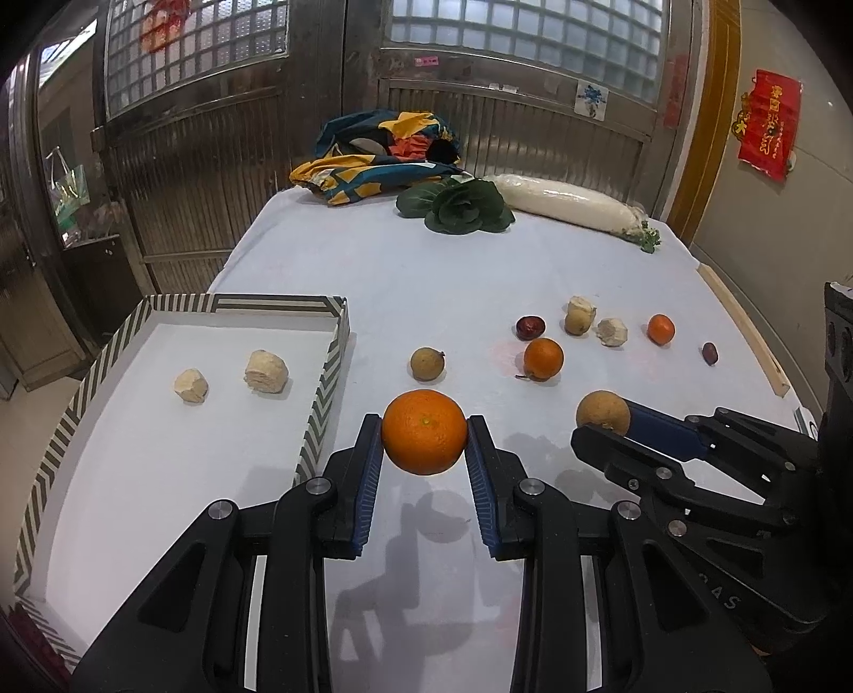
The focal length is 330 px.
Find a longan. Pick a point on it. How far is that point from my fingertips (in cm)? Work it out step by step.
Where the fingertips would meet: pixel (421, 433), depth ≈ 13.1 cm
Longan: pixel (427, 364), depth ≈ 23.3 cm
Forward = object depth - fingertip depth = 23.3 - 13.1 = 10.2 cm
Right of the fingertips ≈ 0.4 cm
Down from the fingertips ≈ -2.3 cm
Total distance = sqrt(forward^2 + right^2 + down^2) = sqrt(10.2^2 + 0.4^2 + (-2.3)^2) = 10.5 cm
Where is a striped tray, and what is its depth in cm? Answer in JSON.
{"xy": [326, 395], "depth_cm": 20.0}
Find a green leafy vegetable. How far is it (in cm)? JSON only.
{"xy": [464, 207], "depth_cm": 44.4}
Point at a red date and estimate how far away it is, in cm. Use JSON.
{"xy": [529, 327], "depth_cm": 27.7}
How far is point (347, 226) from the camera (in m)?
0.43
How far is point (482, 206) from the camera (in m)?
0.44
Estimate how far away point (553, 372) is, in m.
0.24
